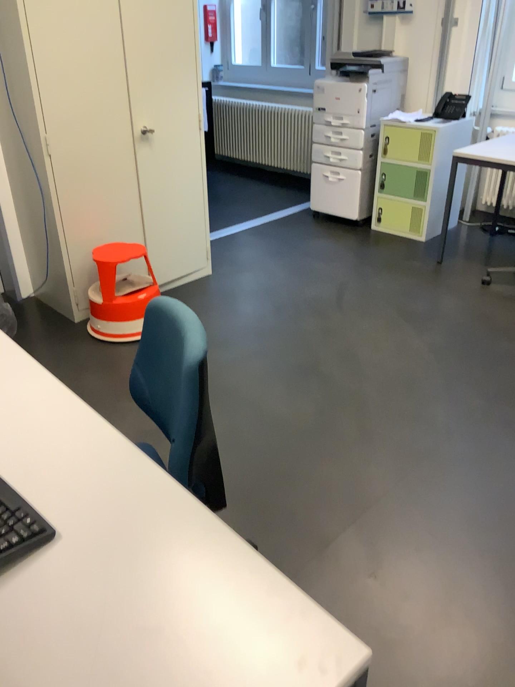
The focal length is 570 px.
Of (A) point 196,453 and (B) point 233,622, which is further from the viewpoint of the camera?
(A) point 196,453

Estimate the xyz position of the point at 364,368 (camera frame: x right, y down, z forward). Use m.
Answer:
(0.52, 0.15, 2.72)

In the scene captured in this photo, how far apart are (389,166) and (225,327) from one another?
2.04 meters

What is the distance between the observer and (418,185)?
13.8ft

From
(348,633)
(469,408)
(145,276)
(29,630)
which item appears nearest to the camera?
(29,630)

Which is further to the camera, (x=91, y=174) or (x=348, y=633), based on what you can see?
(x=91, y=174)

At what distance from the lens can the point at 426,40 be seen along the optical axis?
4.29 m

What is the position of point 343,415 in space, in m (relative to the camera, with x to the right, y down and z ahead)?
(0.36, 0.33, 2.40)

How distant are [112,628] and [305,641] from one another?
27 cm

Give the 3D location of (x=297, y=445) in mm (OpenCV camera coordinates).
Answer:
(162, 428, 2242)

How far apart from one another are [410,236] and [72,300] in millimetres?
2546

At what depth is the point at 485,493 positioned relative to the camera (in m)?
2.00

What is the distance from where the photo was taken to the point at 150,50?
9.69 feet

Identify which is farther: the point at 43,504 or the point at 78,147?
the point at 78,147

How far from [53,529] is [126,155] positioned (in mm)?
2503

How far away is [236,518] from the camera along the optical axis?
77.0 inches

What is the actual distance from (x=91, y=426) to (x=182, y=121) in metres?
2.53

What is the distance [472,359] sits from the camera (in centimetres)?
278

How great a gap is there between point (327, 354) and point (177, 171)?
143cm

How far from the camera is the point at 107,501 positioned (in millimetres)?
1006

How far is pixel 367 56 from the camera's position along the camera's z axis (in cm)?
434

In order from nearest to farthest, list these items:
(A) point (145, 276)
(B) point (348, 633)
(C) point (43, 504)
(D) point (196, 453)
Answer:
(C) point (43, 504) → (D) point (196, 453) → (B) point (348, 633) → (A) point (145, 276)

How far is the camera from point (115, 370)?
2.70 metres
